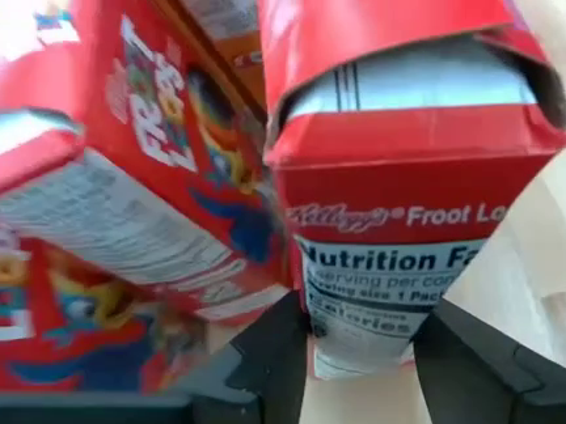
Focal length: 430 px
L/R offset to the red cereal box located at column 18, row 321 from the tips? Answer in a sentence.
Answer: Measured sideways from the fingers, the position of the red cereal box located at column 18, row 321 is 9.5 cm left.
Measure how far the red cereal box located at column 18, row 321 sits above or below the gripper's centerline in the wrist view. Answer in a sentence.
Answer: In the tool frame, the up-or-down offset from the tool line to the red cereal box located at column 18, row 321 is 0.8 cm down.
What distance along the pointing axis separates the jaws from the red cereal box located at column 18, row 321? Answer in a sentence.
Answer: The red cereal box located at column 18, row 321 lies ahead of the gripper tips, along the gripper axis, by 0.6 cm.
